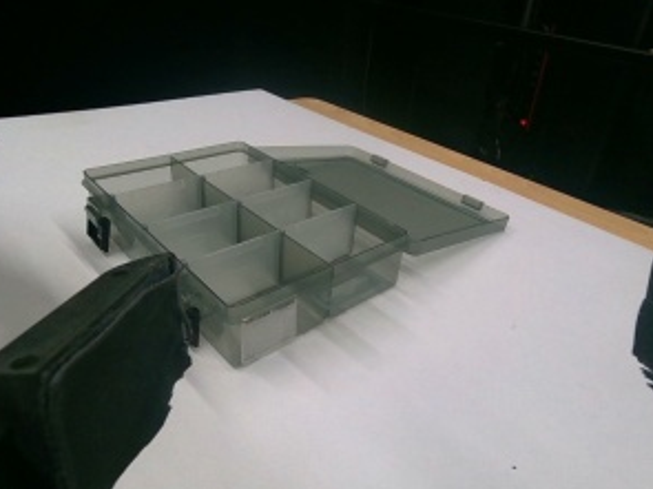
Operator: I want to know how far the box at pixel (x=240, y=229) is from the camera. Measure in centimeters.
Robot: The box at pixel (x=240, y=229) sits about 32.3 cm away.
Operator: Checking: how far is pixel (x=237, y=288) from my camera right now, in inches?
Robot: 11.1 in.
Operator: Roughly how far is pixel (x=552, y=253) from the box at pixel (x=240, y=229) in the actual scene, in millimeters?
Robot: Estimated: 244 mm.
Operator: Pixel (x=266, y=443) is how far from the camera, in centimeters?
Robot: It's roughly 21.5 cm from the lens.
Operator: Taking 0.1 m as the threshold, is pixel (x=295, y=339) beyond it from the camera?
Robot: yes
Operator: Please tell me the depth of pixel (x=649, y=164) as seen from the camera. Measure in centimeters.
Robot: That's 172.7 cm.
